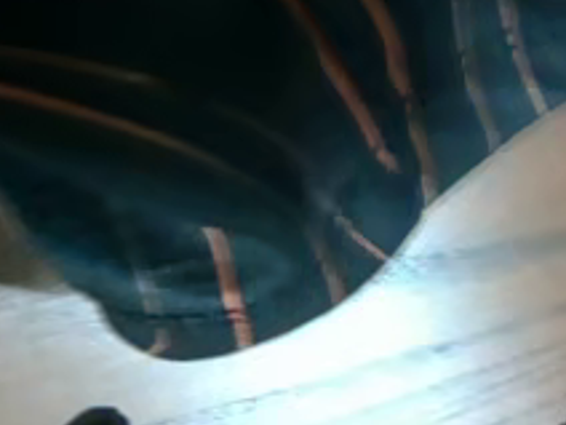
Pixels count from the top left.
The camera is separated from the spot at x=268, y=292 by 4.6in.
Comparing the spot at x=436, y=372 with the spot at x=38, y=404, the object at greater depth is the spot at x=436, y=372.
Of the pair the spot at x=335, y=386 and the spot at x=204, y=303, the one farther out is the spot at x=335, y=386.
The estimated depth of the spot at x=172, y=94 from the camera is 3.5in.
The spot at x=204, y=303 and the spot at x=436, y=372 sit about 1.9in from each other.
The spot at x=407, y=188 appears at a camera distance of 4.4in.
